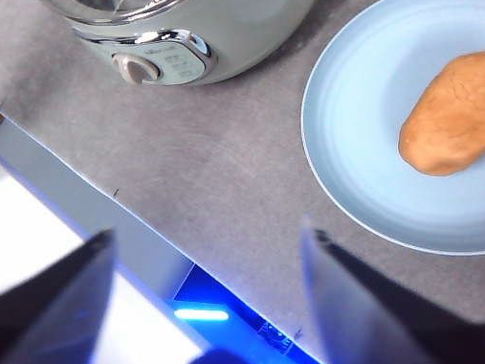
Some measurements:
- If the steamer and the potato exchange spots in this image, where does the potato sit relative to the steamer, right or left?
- left
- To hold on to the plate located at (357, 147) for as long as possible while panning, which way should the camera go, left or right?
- right
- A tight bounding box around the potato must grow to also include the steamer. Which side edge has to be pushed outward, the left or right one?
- left
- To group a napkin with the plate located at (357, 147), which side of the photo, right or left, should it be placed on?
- right
